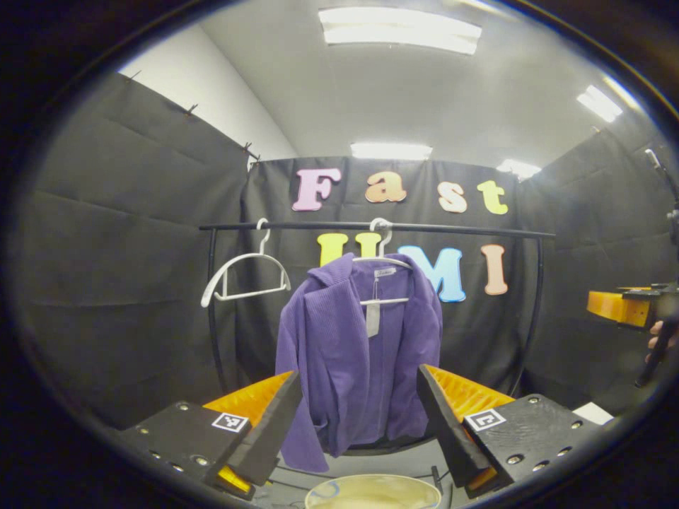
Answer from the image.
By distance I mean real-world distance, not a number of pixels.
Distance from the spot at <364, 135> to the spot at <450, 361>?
2.824 metres.
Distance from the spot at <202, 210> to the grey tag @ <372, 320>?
1.101 metres.
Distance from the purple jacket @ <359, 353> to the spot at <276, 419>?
0.323 metres.
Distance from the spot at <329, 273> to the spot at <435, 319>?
0.304 metres.
